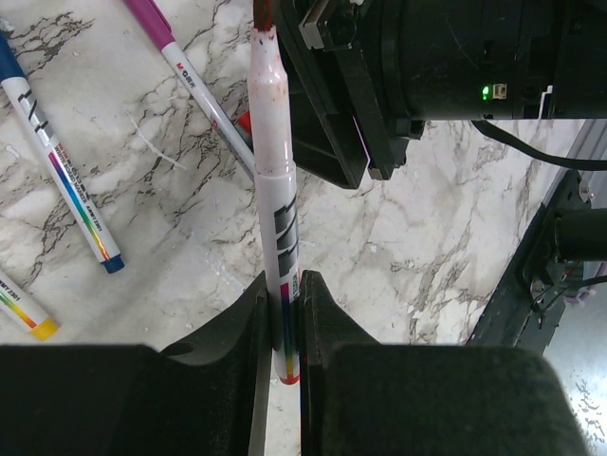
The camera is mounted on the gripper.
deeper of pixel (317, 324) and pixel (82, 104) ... pixel (82, 104)
